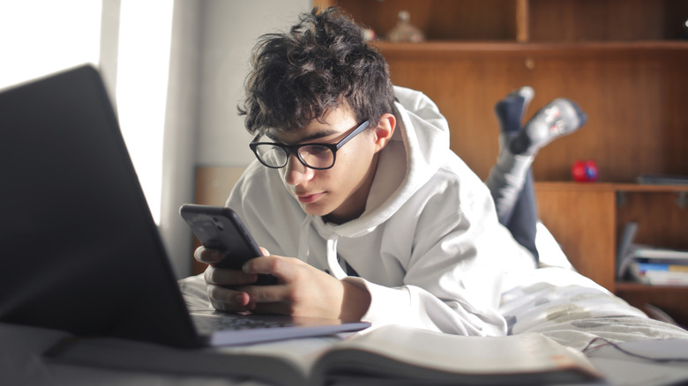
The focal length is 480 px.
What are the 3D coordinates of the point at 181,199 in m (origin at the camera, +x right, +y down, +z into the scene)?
(-0.46, 0.02, 1.36)

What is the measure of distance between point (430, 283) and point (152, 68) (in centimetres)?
99

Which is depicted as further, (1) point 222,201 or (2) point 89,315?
(1) point 222,201

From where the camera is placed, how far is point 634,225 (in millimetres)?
2057

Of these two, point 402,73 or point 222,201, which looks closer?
point 222,201

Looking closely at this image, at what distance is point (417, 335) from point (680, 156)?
226cm

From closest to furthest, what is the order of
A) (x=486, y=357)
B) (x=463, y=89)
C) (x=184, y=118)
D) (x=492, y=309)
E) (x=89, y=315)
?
(x=486, y=357), (x=89, y=315), (x=492, y=309), (x=184, y=118), (x=463, y=89)

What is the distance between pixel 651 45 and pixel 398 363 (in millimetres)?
2129

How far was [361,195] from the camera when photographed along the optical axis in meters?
1.08

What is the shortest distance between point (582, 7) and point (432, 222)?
1762mm

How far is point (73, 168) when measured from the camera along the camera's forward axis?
0.37m

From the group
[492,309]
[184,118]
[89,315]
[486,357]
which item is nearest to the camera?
[486,357]

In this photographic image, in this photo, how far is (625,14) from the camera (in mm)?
2176

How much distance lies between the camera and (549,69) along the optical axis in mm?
2174

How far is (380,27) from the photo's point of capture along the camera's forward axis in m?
2.19

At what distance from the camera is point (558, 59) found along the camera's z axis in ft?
7.08

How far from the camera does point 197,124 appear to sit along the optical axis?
1368 millimetres

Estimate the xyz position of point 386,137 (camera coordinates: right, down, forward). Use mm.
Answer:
(91, -119, 1024)

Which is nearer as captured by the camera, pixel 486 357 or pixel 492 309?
pixel 486 357

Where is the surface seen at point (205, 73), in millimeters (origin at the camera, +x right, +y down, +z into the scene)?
(-391, -336, 1360)

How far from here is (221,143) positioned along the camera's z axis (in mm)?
1347

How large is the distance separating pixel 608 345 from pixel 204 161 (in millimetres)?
1079

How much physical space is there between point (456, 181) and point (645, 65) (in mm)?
1713
